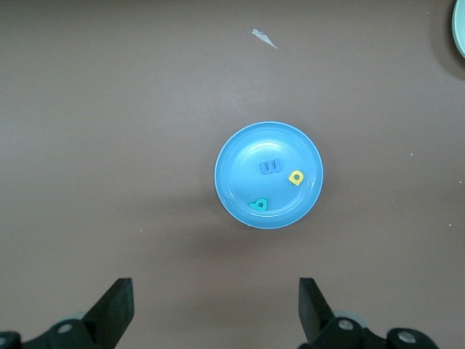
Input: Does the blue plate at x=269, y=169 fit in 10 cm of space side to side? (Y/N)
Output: N
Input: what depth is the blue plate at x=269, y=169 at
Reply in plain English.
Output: Seen from the camera, the blue plate at x=269, y=169 lies at a depth of 52.8 cm.
